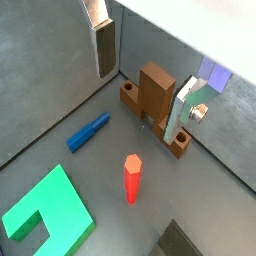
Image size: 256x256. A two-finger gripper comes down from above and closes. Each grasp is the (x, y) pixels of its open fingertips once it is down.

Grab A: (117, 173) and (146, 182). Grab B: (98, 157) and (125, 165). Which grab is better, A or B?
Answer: A

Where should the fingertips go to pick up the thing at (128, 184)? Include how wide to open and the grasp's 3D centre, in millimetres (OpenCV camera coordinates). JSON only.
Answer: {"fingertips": [[117, 175], [147, 179]], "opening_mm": 43, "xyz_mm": [10, 52, 225]}

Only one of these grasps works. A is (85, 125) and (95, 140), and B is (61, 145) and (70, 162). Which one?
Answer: A

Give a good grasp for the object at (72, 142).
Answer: [[84, 120], [95, 149]]

